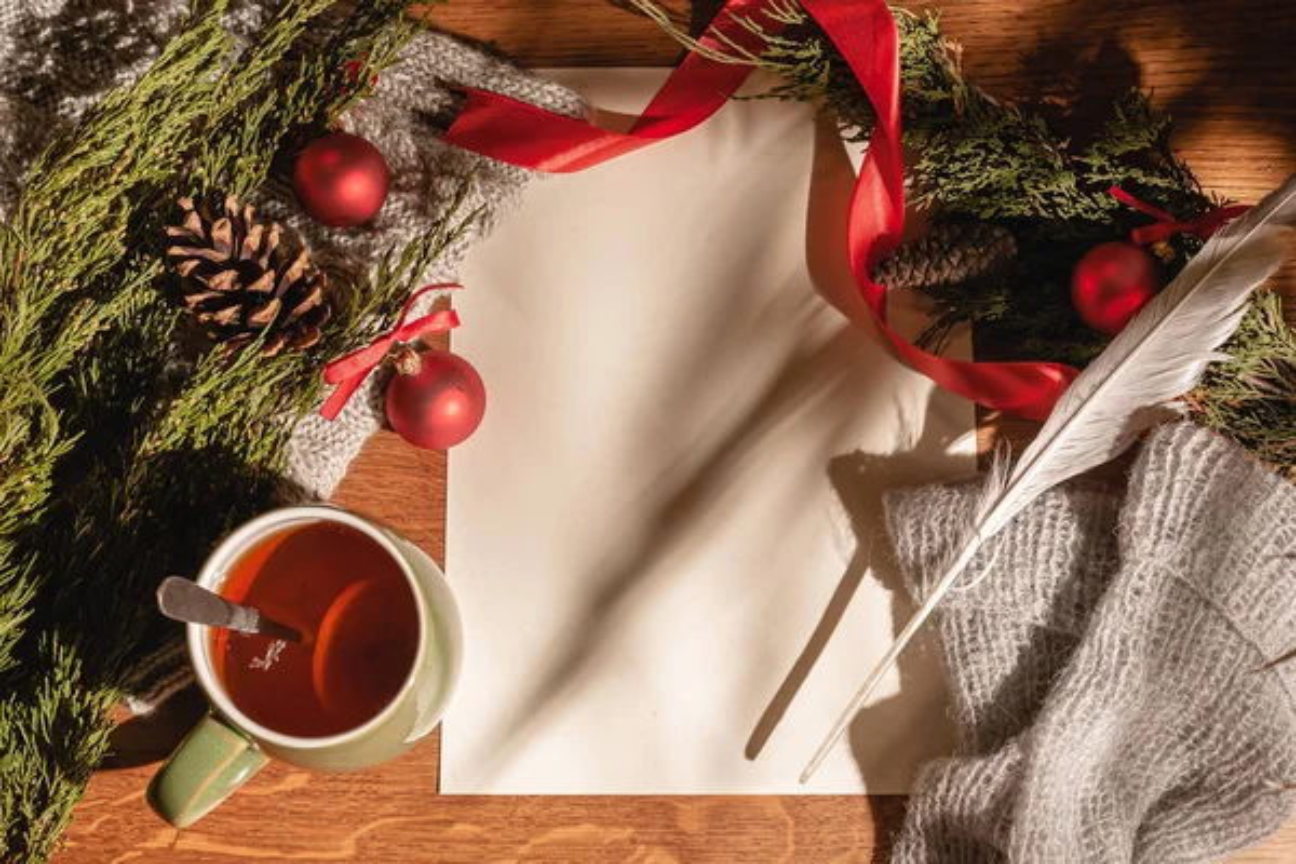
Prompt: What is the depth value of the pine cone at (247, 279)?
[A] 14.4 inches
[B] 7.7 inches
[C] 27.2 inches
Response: [C]

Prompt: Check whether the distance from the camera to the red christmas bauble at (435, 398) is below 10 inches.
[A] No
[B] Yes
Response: [A]

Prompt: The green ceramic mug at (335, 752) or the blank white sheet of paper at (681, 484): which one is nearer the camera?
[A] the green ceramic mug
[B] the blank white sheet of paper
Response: [A]

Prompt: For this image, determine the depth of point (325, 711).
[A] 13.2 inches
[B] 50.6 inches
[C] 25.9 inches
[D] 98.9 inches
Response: [C]

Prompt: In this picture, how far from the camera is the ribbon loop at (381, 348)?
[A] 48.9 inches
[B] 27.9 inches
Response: [B]

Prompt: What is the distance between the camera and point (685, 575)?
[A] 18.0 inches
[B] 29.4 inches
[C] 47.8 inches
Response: [B]

